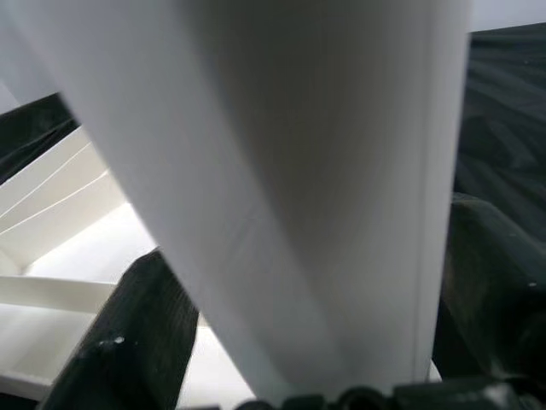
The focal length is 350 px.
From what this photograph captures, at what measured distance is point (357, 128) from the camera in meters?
0.044

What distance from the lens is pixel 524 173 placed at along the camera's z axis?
0.276 m

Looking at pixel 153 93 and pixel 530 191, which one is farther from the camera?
pixel 530 191

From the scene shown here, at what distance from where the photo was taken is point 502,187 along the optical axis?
0.257 meters

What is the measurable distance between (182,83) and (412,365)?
71 millimetres

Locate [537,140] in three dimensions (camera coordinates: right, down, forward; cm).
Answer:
(25.3, -5.8, 33.0)

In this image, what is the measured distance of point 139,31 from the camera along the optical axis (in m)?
0.038

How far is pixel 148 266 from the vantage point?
73 mm

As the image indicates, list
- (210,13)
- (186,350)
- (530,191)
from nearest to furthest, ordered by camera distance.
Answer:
1. (210,13)
2. (186,350)
3. (530,191)

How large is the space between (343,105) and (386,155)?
0.010 metres

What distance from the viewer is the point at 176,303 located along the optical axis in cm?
6.8

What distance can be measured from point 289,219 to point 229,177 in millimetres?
10

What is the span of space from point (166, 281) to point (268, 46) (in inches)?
1.93

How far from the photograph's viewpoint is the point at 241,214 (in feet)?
0.164

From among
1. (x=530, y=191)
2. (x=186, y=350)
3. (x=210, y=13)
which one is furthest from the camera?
(x=530, y=191)

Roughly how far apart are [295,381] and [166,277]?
0.111 ft

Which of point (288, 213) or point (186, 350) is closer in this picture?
point (288, 213)

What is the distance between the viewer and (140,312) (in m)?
0.063

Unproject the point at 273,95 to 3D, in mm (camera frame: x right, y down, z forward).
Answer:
(0, -12, 41)

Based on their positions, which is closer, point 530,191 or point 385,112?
point 385,112

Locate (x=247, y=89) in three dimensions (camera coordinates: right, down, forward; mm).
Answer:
(-3, -13, 40)

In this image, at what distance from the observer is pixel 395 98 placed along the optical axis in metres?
0.045
